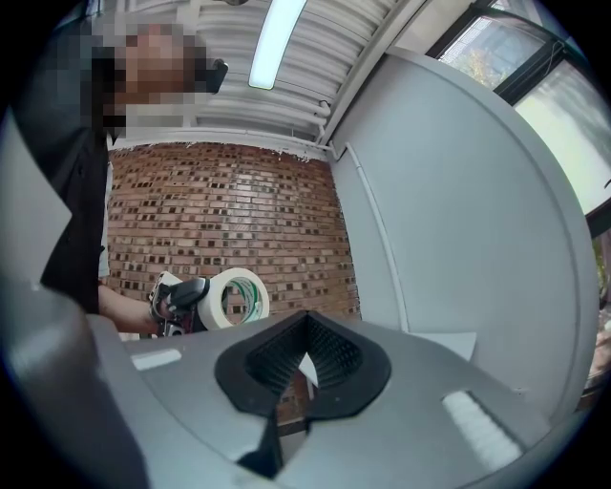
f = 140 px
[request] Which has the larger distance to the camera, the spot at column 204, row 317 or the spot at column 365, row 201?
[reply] The spot at column 365, row 201.
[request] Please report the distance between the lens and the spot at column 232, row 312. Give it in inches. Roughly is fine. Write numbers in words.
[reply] Thirty inches.
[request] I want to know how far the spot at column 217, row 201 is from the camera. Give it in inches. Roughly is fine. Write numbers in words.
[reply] Thirty-eight inches.
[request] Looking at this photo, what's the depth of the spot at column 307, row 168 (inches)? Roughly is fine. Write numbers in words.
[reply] Fifty-six inches.
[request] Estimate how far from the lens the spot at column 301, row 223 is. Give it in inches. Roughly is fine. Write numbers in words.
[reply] Forty-six inches.
